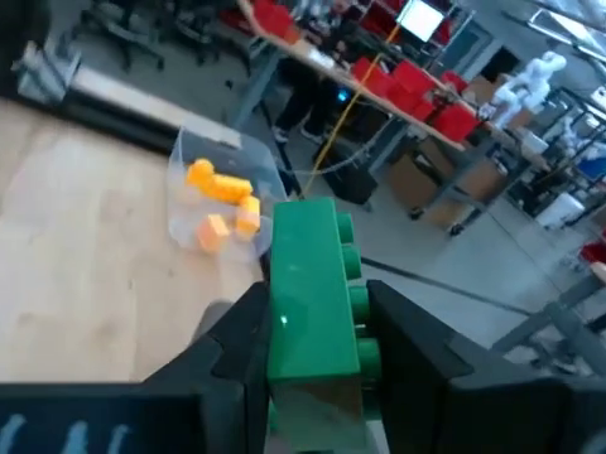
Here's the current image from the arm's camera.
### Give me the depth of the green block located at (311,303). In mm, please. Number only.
94

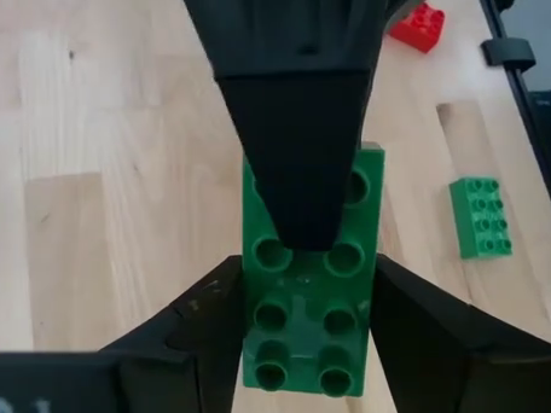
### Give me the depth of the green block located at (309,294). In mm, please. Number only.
94

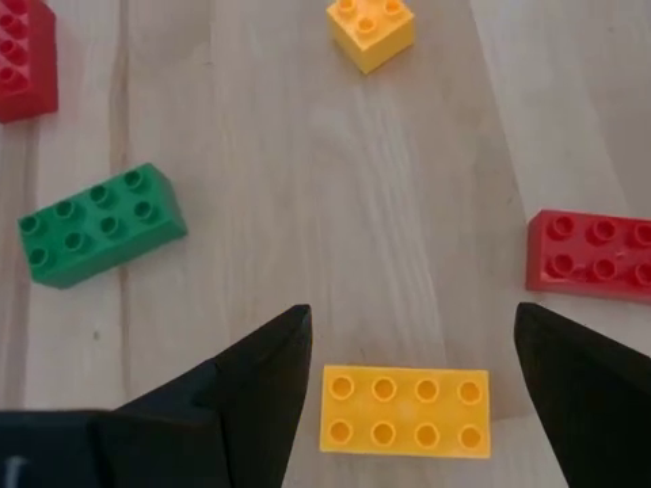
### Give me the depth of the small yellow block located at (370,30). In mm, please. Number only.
205

